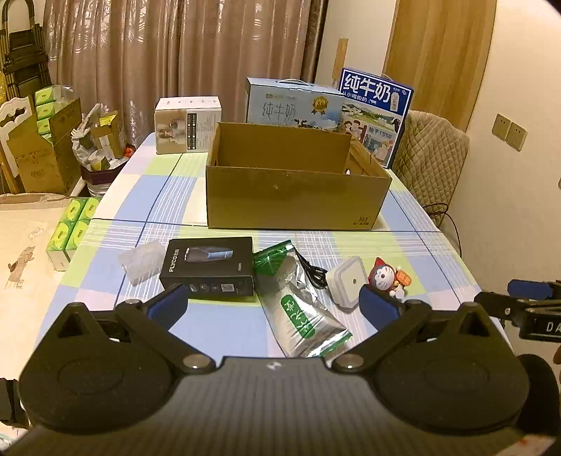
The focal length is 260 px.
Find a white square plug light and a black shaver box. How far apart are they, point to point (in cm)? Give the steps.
White square plug light: at (345, 282), depth ≈ 36.4 cm
Black shaver box: at (210, 268), depth ≈ 33.8 cm
Difference in the image plane ≈ 19.1 cm
Depth difference = 36.4 - 33.8 = 2.6 cm
Distance = √(difference in the image plane² + depth difference²) = √(19.1² + 2.6²) = 19.3 cm
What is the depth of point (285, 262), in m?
0.382
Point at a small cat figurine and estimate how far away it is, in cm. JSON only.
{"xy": [387, 276], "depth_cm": 38.4}
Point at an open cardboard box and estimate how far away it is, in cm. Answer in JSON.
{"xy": [294, 196], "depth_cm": 45.0}
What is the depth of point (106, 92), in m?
1.261
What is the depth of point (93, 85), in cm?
121.0
